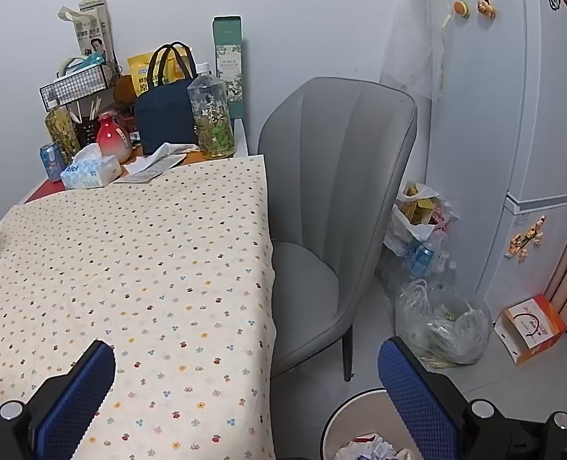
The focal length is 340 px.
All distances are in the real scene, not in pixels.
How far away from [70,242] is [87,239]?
39 millimetres

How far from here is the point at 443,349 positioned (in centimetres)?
96.6

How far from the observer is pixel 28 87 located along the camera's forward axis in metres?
0.917

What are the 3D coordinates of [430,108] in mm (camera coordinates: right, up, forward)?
(583, 473, 1152)

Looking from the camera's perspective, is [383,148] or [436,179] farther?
[436,179]

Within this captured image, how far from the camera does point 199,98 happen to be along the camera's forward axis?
694mm

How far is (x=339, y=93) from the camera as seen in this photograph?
0.769 m

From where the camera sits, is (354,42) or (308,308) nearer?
(308,308)

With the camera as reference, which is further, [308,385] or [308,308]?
[308,385]

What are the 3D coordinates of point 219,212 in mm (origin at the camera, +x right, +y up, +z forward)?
(-109, 29, 563)

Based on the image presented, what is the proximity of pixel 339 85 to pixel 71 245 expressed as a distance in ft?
2.303

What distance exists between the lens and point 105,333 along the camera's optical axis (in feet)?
1.152

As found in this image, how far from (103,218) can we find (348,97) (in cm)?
61.1

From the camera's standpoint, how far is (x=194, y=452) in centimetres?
23.6

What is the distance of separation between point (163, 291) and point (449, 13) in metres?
1.121

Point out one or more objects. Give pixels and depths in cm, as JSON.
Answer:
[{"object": "fridge", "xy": [511, 101], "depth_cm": 72.2}, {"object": "grey chair", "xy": [331, 211], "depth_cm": 82.5}, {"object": "round bin", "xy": [376, 448], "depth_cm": 65.2}]

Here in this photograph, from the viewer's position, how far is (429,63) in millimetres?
1047

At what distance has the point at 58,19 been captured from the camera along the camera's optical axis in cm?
81.2
